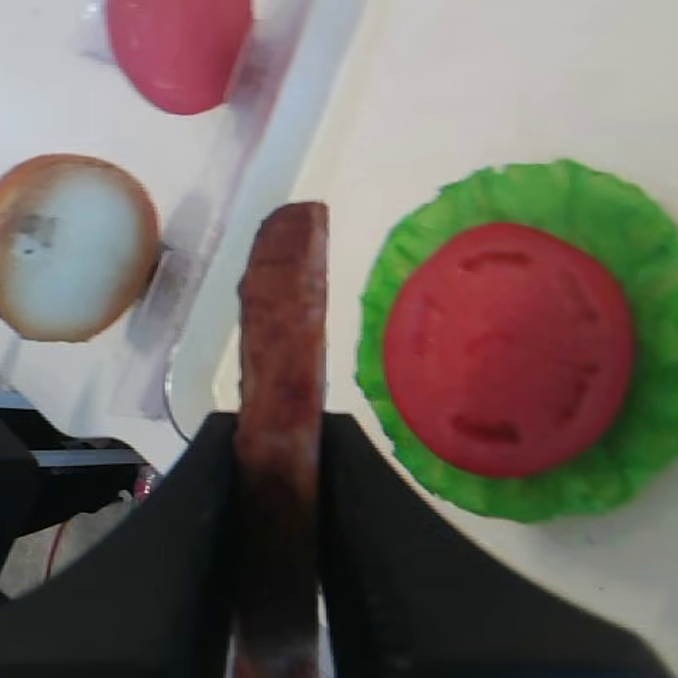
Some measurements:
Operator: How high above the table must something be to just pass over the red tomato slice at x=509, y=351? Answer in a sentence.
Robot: The top of the red tomato slice at x=509, y=351 is 0.032 m above the table.
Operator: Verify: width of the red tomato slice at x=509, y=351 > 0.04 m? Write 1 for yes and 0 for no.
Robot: 1
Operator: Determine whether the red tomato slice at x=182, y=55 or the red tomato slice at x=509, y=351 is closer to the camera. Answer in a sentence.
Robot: Of the red tomato slice at x=182, y=55 and the red tomato slice at x=509, y=351, the one in front from the camera's view is the red tomato slice at x=509, y=351.
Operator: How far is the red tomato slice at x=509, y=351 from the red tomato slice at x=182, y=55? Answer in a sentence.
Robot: The real-world distance between the red tomato slice at x=509, y=351 and the red tomato slice at x=182, y=55 is approximately 0.192 m.
